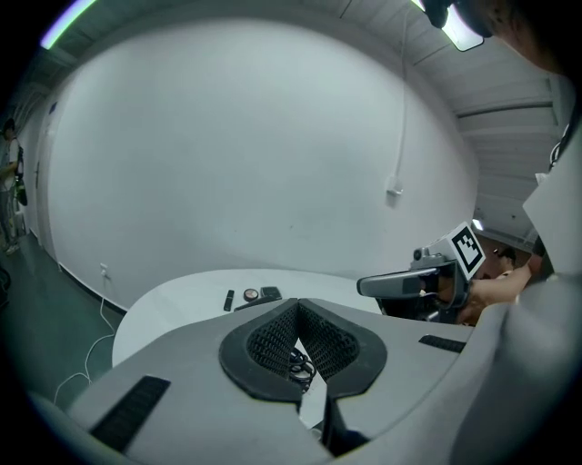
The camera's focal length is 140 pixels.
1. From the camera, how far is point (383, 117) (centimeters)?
Approximately 55.2 cm
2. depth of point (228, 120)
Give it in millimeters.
Approximately 449 mm
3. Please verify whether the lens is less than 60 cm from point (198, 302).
Yes
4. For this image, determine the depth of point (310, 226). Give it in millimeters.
Approximately 640 mm
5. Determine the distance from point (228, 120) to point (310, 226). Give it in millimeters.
Approximately 598 mm
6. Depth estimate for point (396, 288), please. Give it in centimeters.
Approximately 13.2 cm
